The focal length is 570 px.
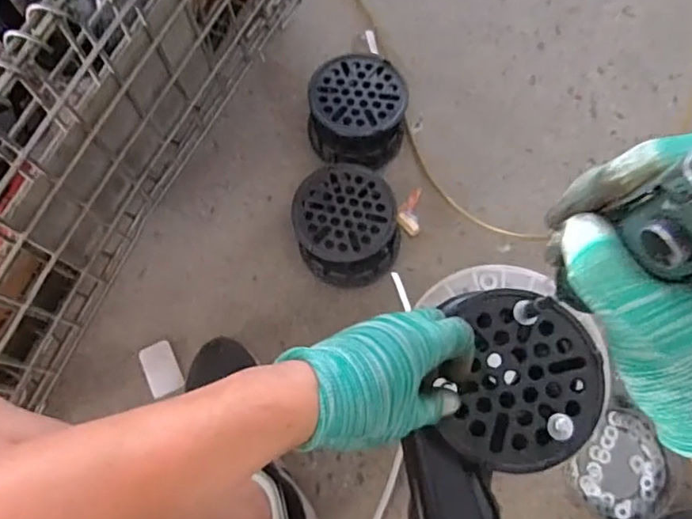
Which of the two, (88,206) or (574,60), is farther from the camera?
(574,60)

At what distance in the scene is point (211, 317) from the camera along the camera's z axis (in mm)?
742

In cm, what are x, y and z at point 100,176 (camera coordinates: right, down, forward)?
(-21.6, -7.3, 50.5)

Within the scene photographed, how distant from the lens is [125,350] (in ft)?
2.39

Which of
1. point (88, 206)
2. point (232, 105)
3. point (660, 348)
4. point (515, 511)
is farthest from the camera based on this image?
point (232, 105)

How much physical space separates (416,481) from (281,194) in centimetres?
45.3

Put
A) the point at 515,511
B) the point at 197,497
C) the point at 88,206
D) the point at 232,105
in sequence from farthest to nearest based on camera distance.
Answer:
the point at 232,105 → the point at 515,511 → the point at 88,206 → the point at 197,497

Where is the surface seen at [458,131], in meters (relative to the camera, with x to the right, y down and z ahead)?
(0.161, -0.183, 0.818)

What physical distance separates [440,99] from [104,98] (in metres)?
0.50

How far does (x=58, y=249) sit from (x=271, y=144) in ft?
1.25

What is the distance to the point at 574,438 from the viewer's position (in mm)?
411

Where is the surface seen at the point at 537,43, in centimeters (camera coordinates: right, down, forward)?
(28.5, -32.2, 85.0)

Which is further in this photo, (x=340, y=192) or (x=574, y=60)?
(x=574, y=60)

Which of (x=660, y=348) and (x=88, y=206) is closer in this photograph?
(x=660, y=348)

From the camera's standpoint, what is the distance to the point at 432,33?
854mm

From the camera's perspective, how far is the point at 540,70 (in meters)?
0.84

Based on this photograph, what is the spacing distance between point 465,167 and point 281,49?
32.1 cm

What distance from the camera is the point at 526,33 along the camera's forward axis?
85.4 centimetres

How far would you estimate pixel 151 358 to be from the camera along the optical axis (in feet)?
2.38

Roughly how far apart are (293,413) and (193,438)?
57mm

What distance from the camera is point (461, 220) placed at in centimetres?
77.0

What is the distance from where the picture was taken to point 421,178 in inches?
31.20

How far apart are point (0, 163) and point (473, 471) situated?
1.403ft
